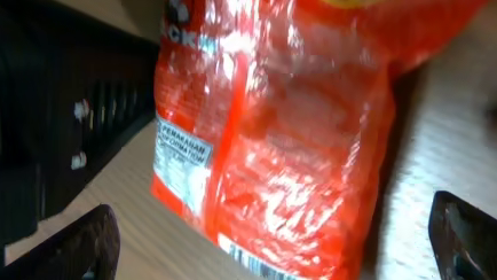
How far forward of the tool tip is the bag at pixel <317, 2>, along the tool axis in mm? Format: JSON
Answer:
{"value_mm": 29}
Should the end effector go left or right so it's aligned with the bag at pixel <317, 2>? Format: JSON
Answer:
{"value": "right"}
